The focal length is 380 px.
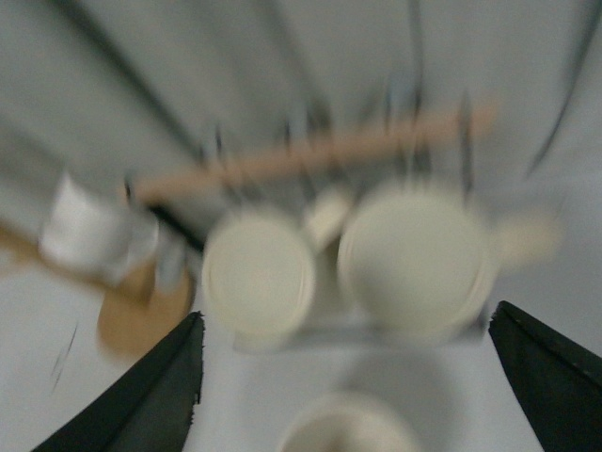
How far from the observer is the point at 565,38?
0.25 m

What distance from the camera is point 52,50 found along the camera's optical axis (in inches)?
9.78

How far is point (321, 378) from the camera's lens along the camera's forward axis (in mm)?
302

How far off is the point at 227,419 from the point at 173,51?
29.3 centimetres

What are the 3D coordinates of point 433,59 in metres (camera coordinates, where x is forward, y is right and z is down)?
(0.236, 0.084, -0.108)

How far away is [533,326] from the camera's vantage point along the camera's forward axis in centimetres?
8.7

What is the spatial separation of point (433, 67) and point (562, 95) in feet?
0.43

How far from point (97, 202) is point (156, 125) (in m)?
0.07

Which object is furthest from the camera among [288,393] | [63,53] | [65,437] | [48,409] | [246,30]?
[48,409]

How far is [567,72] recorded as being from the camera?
274mm

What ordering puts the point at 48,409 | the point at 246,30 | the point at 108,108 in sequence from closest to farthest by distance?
the point at 246,30 → the point at 108,108 → the point at 48,409

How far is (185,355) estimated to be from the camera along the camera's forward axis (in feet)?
0.29

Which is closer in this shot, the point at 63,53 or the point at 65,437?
the point at 65,437

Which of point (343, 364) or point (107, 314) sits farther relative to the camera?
point (107, 314)

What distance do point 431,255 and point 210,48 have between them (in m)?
0.18

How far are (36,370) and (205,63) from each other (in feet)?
1.46

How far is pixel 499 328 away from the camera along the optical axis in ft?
0.32

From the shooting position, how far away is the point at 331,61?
0.767 ft

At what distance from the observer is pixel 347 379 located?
294mm

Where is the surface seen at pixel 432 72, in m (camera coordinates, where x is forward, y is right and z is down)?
(0.245, 0.086, -0.104)

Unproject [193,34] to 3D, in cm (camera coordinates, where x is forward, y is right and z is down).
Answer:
(23.0, -6.7, -12.1)

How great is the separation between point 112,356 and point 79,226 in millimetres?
199

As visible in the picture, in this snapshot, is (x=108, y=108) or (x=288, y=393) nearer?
(x=108, y=108)
